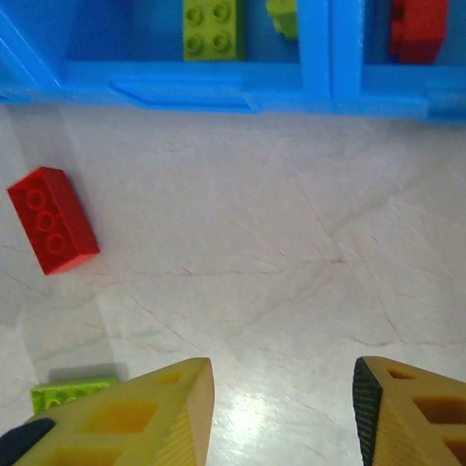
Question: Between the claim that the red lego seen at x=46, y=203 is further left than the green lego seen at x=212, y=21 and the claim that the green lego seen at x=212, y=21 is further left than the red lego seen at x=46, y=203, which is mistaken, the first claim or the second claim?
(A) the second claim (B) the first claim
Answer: A

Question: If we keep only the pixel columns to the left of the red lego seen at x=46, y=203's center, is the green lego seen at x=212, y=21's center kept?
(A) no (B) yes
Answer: A

